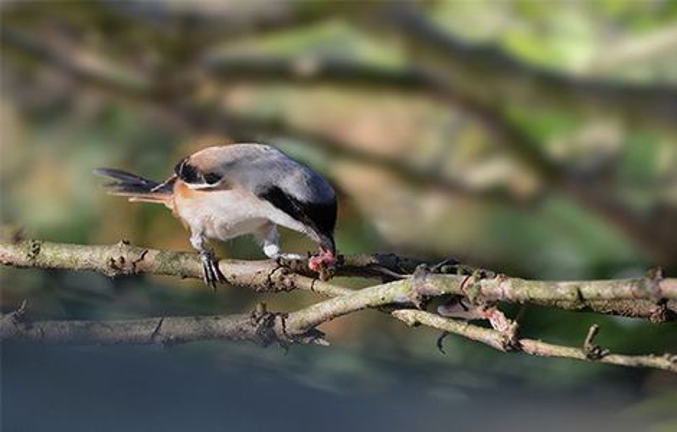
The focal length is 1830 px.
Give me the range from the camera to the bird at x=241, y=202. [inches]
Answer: 46.9
